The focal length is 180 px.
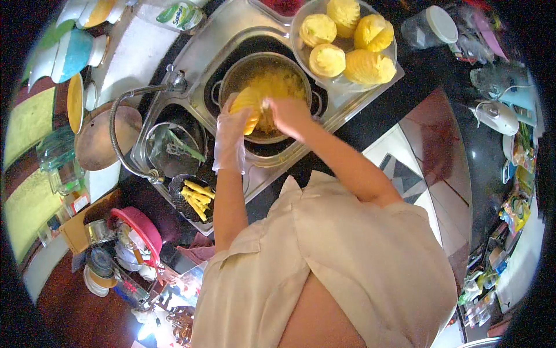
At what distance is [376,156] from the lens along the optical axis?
1.158 metres

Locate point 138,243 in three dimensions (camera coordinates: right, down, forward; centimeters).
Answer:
(-60.5, 28.4, 56.0)

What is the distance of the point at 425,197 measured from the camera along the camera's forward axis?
1178 millimetres

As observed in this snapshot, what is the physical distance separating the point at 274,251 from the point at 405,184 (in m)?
1.446

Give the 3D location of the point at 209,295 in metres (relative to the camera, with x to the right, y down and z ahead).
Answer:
(-0.097, 0.170, 0.203)

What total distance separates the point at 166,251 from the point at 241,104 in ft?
3.240

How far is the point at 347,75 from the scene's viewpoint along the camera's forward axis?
0.311 metres

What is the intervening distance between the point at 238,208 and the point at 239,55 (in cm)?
41.5

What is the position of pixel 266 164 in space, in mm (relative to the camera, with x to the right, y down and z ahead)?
(-32, -40, 504)

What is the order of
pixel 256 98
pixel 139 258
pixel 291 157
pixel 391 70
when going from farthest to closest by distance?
pixel 139 258, pixel 291 157, pixel 256 98, pixel 391 70

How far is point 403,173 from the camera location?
1.180 m

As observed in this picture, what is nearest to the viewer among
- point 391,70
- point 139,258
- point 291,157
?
point 391,70

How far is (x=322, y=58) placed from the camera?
0.811 feet

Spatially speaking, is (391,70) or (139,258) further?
(139,258)

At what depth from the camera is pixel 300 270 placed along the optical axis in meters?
0.201

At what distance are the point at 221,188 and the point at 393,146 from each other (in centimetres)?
124.8

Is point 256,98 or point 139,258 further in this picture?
point 139,258

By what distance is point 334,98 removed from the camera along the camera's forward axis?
39.7 centimetres

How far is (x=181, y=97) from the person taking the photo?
1.435 feet

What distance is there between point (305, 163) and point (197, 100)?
0.357 meters

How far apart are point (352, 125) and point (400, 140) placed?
3.289 feet

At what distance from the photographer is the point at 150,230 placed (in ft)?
2.139
